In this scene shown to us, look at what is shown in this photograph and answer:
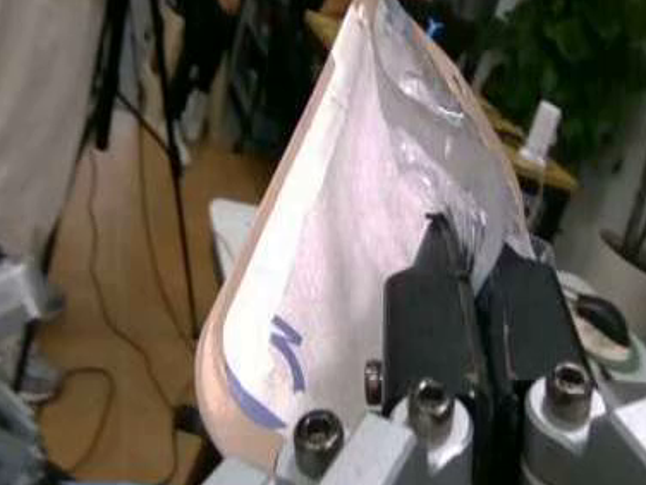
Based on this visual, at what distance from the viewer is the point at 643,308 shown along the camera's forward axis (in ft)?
7.789

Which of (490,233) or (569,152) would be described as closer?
(490,233)

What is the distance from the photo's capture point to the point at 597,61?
2.538m

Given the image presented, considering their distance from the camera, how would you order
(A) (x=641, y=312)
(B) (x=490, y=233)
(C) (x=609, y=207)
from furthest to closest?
(C) (x=609, y=207), (A) (x=641, y=312), (B) (x=490, y=233)

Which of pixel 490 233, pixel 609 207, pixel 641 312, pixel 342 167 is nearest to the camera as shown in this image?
pixel 490 233

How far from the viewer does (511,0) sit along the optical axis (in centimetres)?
314.2

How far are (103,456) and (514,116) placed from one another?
7.167 ft

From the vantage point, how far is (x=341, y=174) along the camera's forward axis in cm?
15.1

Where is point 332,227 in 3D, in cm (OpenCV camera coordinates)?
(0.3, -0.3, 14.7)

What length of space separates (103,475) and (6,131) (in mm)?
626

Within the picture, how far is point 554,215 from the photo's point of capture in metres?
1.959

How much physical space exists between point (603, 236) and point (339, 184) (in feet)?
9.132

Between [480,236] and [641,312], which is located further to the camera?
[641,312]

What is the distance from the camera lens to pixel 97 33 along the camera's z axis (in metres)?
1.278

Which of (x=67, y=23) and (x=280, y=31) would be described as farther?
(x=280, y=31)

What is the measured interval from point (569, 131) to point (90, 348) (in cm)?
222.0

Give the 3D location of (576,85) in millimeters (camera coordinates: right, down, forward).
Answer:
(1240, -579, 2571)

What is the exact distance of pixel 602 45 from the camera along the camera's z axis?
248.5cm

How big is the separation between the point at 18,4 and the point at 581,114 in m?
2.380

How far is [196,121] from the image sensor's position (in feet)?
9.396

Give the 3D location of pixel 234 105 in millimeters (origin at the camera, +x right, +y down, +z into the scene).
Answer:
(-481, -580, 3245)

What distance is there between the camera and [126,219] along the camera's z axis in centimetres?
219.9

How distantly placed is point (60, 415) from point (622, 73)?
8.298ft
